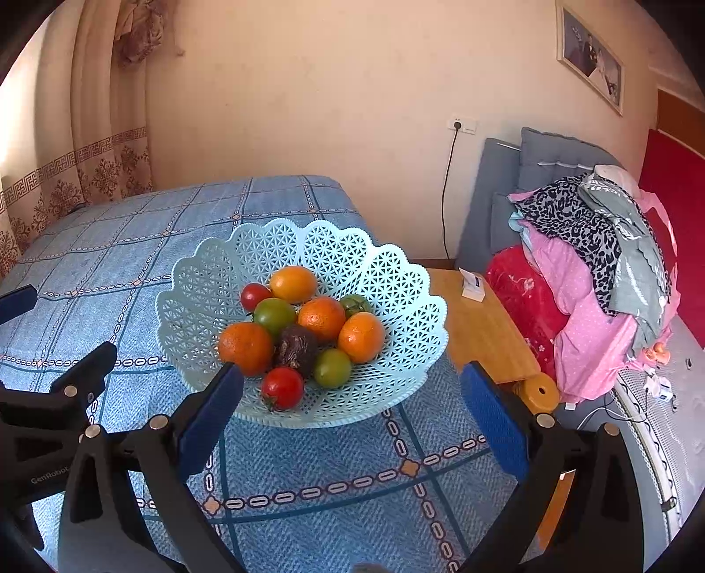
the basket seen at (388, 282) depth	25.7 centimetres.
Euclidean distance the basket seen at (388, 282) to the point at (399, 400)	14.2 centimetres.
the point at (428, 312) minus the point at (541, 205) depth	-84.0 centimetres.
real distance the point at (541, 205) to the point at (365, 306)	131.7 centimetres.
